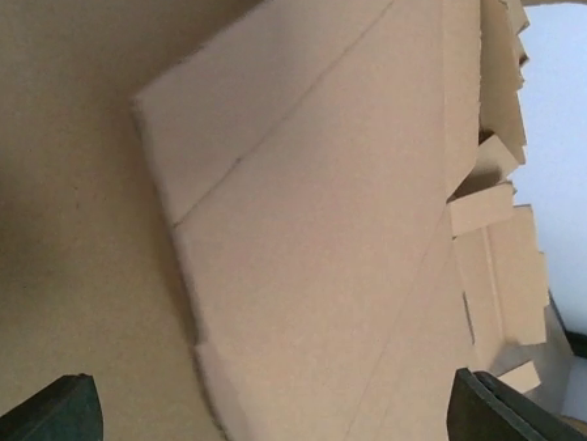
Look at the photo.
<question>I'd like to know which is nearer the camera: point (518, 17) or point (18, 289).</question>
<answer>Point (18, 289) is nearer the lens.</answer>
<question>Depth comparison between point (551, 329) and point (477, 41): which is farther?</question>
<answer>I'd go with point (551, 329).</answer>
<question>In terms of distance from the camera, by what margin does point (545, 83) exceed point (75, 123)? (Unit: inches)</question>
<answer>10.2 inches farther.</answer>
